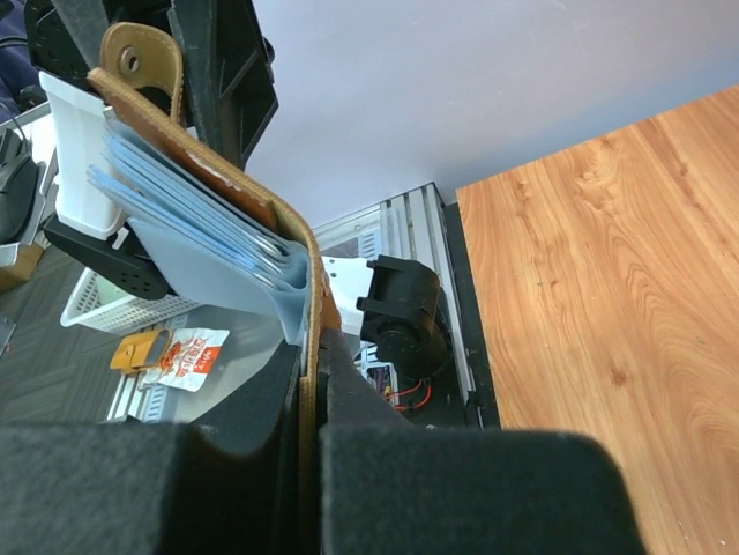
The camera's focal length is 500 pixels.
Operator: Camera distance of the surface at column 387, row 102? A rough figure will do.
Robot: 672 mm
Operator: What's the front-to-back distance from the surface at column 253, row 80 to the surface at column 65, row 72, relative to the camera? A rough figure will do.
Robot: 87 mm
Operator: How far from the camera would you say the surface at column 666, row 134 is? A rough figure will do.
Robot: 627 mm
